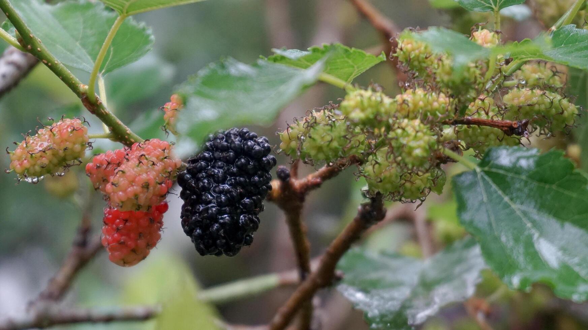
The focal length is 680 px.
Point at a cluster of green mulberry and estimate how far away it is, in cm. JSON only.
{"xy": [430, 118], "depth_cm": 12.0}
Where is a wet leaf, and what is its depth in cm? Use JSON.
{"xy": [408, 284], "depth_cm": 18.7}
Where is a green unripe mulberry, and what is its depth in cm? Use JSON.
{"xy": [321, 138], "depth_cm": 12.1}
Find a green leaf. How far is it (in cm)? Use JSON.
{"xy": [237, 96], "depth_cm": 11.2}
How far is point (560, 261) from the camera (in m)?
0.12
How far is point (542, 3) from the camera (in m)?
0.18
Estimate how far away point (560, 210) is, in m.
0.13
